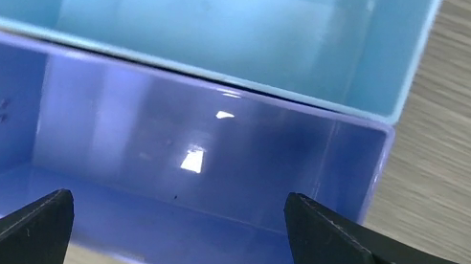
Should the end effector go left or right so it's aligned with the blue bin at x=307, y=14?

right

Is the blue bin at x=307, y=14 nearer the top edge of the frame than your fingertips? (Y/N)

Y

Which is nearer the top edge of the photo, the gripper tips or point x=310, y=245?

the gripper tips

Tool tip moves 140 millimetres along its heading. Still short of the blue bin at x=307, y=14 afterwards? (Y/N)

N

